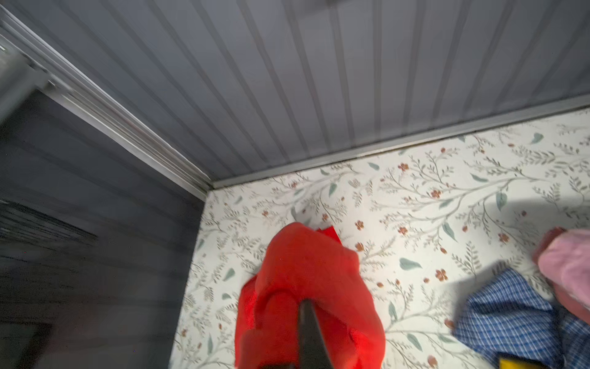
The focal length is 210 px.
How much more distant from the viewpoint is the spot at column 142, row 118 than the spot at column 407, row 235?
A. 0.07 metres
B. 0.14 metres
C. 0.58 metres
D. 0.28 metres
A.
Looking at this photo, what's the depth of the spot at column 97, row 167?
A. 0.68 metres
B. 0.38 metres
B.
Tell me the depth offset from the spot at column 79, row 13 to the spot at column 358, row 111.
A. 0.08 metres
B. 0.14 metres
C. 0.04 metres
B.
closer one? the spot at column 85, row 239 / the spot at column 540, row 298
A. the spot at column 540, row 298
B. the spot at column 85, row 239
A.
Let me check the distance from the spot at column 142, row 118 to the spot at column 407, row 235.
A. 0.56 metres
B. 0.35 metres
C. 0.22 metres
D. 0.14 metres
A.
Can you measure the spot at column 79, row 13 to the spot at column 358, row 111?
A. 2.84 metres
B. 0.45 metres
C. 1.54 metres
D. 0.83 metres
B.
